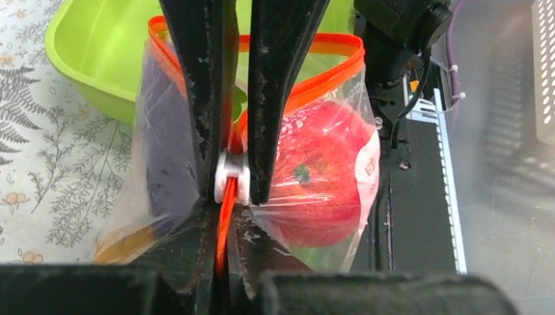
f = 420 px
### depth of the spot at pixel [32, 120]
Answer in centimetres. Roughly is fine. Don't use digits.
Thirty-nine centimetres

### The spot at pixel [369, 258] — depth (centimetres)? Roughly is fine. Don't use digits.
Thirty-nine centimetres

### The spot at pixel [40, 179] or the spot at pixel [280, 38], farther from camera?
The spot at pixel [40, 179]

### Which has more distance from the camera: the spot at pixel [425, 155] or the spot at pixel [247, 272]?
The spot at pixel [425, 155]

